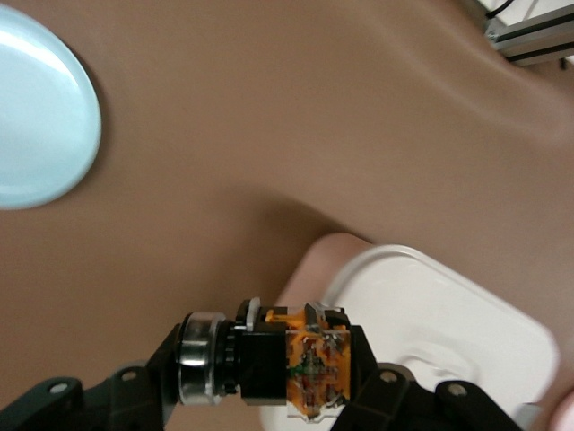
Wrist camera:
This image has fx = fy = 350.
1. Give the 3D distance separating the orange switch at (291, 358) and the spot at (512, 198).
54.1 cm
2. Give the 3D distance separating the spot at (114, 384) and the spot at (124, 382).
0.3 cm
3. Give the 3D distance separating the spot at (390, 318) and the spot at (56, 382).
29.1 cm
4. Give the 3D distance separating the spot at (166, 171) and the spot at (200, 277).
13.6 cm
5. Okay, the spot at (166, 171) versus the orange switch at (291, 358): which one's closer to the camera?
the orange switch at (291, 358)
6. farther from camera: the spot at (114, 384) or the spot at (390, 318)?
the spot at (390, 318)
7. Less than 100 cm between the lens and the spot at (512, 198)? Write 1 for yes and 0 for no.
1
8. Say the depth of the spot at (56, 382).
10.3 cm
